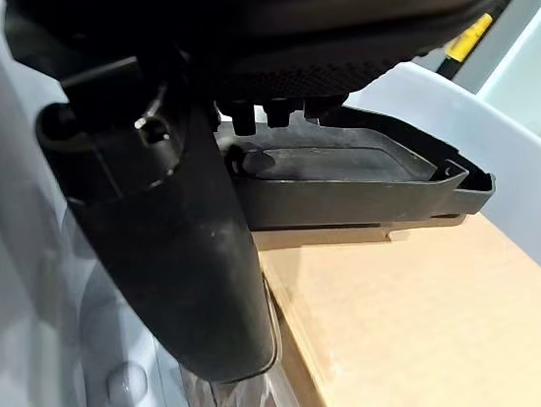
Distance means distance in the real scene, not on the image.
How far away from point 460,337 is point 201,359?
0.14m

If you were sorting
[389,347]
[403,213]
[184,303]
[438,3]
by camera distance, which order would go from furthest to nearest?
1. [403,213]
2. [389,347]
3. [184,303]
4. [438,3]

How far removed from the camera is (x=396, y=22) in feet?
0.17

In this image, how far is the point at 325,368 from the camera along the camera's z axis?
0.12 m

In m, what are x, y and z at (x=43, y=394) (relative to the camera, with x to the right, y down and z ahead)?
(-0.097, 0.082, 0.122)

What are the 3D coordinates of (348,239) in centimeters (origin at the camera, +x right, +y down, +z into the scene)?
(4.6, 2.1, 18.0)

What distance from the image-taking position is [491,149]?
0.31m

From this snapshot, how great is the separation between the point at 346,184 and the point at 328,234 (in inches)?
1.34

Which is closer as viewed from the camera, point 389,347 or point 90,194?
point 90,194

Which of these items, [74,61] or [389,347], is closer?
[74,61]

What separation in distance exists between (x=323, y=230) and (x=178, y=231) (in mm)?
112

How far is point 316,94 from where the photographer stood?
0.251 ft

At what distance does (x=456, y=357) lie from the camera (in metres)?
0.15

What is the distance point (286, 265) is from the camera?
0.15 meters

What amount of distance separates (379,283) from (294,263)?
0.05 meters

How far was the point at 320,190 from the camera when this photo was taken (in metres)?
0.14

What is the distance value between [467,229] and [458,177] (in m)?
0.06

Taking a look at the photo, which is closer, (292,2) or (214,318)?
(292,2)

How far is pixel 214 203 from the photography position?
2.79 inches

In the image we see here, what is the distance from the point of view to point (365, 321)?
142 mm

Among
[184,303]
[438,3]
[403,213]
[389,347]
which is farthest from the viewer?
[403,213]

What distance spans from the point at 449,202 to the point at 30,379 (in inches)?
9.91

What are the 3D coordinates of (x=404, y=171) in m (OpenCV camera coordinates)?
(0.098, -0.024, 0.227)
